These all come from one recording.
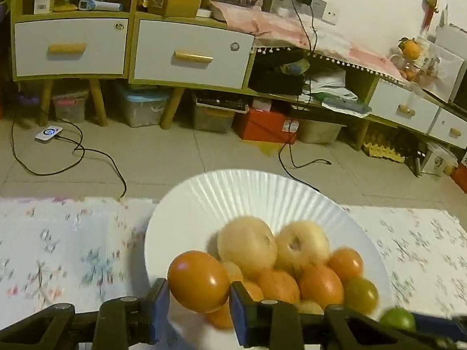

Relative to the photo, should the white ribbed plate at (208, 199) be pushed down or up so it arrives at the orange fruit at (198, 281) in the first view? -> Down
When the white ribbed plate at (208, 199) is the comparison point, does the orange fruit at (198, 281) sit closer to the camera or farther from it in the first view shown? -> Closer
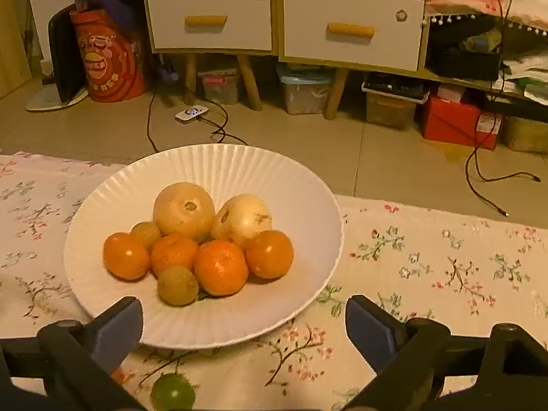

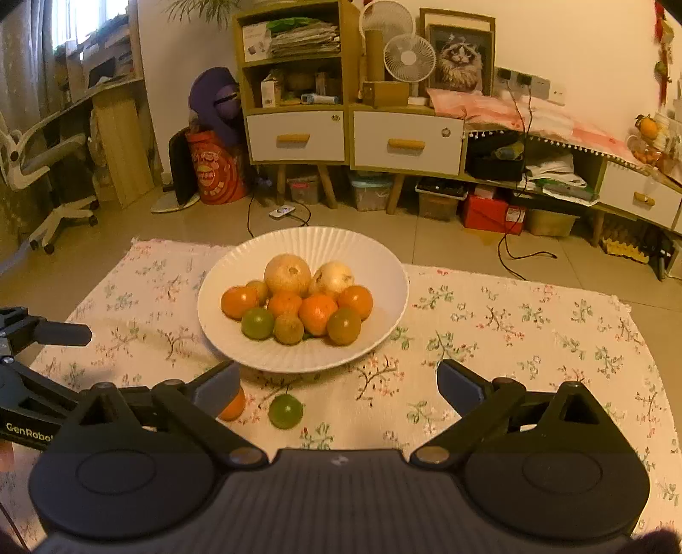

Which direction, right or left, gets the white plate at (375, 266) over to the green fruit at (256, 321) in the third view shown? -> Left
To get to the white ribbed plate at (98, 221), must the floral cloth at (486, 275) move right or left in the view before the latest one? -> Left
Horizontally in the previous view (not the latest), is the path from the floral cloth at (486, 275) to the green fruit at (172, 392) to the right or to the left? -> Left
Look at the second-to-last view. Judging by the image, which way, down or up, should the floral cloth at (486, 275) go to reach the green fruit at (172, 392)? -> Down
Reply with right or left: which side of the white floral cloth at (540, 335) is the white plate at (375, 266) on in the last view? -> Left
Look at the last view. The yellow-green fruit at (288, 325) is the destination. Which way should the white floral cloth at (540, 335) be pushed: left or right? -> Left
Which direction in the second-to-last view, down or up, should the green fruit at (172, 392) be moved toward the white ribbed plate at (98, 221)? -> Up
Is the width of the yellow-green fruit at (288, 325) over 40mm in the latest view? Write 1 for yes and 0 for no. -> 0
